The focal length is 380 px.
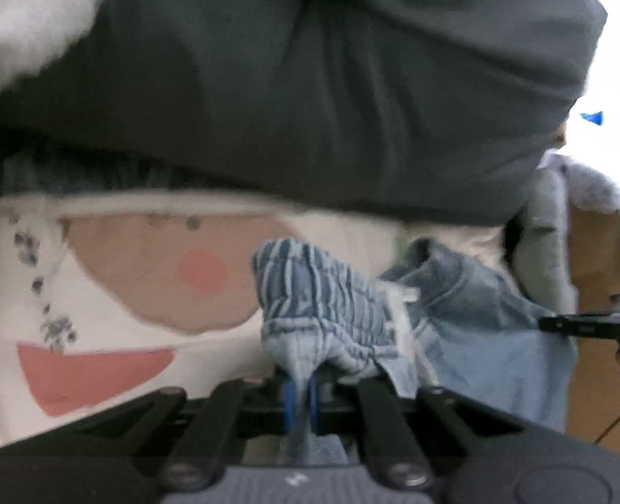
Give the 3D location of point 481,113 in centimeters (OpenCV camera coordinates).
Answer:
(17.2, -13.9, 33.7)

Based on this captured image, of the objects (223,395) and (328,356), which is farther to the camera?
(328,356)

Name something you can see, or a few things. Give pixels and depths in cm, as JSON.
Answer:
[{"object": "dark grey pillow", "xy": [300, 63], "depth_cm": 26.3}, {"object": "gathered elastic waistband", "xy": [320, 305], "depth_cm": 13.9}]

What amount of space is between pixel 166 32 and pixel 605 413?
906 mm

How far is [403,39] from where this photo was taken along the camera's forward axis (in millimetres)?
267

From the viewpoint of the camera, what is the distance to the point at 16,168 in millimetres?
195

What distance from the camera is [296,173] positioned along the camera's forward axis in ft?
1.09

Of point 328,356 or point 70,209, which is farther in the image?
point 70,209

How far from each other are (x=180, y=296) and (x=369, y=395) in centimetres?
16.9

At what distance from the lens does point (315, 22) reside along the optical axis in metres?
0.25

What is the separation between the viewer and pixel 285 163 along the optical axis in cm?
32.0

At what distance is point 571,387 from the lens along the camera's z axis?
2.060ft

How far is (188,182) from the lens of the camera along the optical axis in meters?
0.30

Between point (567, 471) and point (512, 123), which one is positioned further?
point (512, 123)

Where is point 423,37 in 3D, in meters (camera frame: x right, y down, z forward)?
(0.094, -0.177, 0.268)

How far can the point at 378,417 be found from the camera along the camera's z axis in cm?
8.1

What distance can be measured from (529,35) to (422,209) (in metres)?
0.24

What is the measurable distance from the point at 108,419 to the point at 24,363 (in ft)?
0.35
